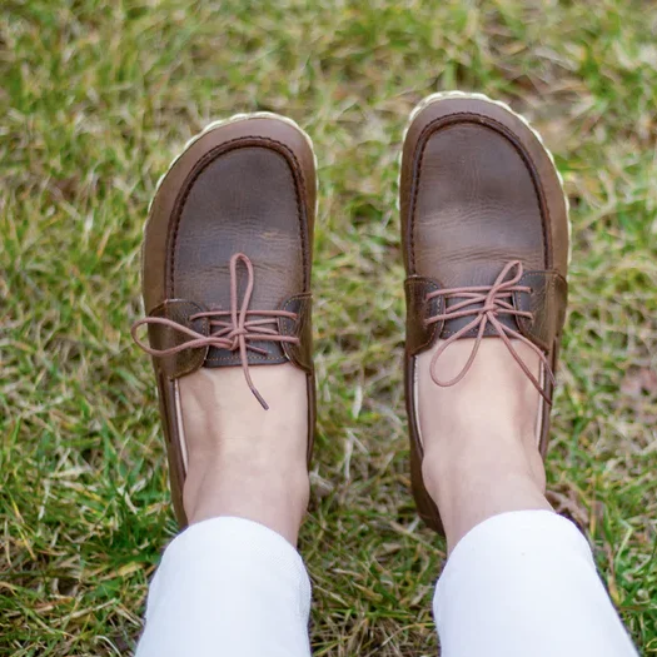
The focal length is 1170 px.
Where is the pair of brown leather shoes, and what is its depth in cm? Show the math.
Pixel: (268, 254)
Endpoints: (144, 288), (565, 220)
Size in pixels = √((565 - 144)² + (288 - 220)²) = 426 px
Physical size ≈ 26.5 cm
Distance = focal length × physical size / size in pixels = 1170 × 26.5 / 426 = 72.8 cm
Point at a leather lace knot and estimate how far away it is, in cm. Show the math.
Pixel: (228, 325)
Endpoints: (133, 338), (297, 317)
Size in pixels = √((297 - 133)² + (338 - 317)²) = 165 px
Physical size ≈ 10.0 cm
Distance = focal length × physical size / size in pixels = 1170 × 10.0 / 165 = 70.9 cm
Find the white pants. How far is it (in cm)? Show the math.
Pixel: (483, 621)
Endpoints: (143, 646), (633, 651)
Size in pixels = √((633 - 143)² + (651 - 646)²) = 490 px
Physical size ≈ 23.6 cm
Distance = focal length × physical size / size in pixels = 1170 × 23.6 / 490 = 56.4 cm
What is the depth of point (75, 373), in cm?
75.9
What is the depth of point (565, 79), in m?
0.821
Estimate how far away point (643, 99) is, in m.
0.806
